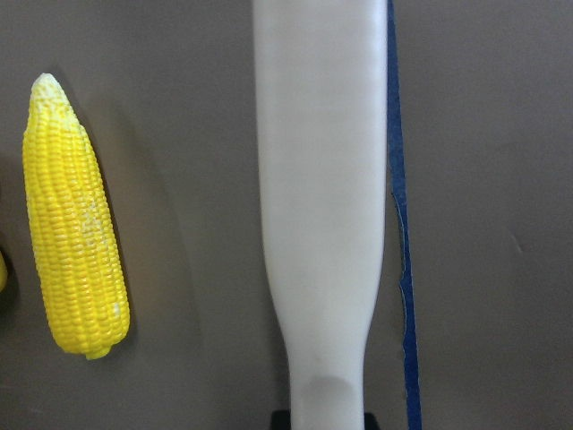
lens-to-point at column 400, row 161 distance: 11.0 inches
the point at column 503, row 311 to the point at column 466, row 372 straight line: 2.1 inches
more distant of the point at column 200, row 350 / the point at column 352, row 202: The point at column 200, row 350
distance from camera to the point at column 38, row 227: 10.3 inches
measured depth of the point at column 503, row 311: 11.5 inches
